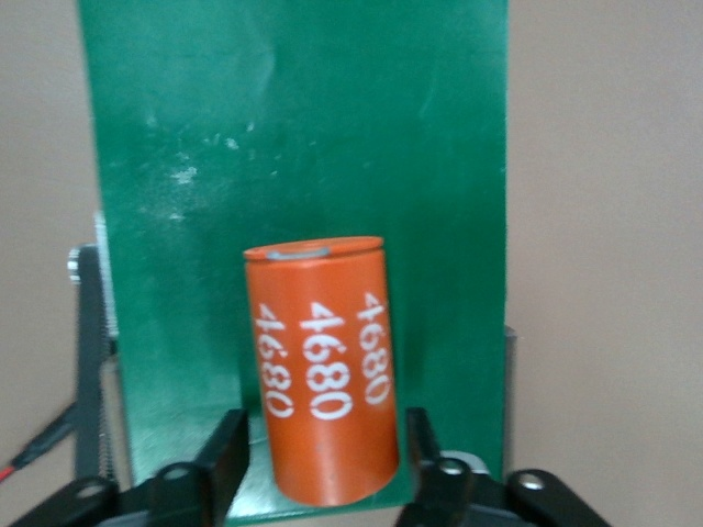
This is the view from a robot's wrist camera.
What's the left-right separation from the fingertips to the orange cylinder at pixel (330,368)? Right by 3 millimeters.
State the up/down offset of the orange cylinder at pixel (330,368) from the gripper's pointing line in the tool frame. Up by 36 millimeters.
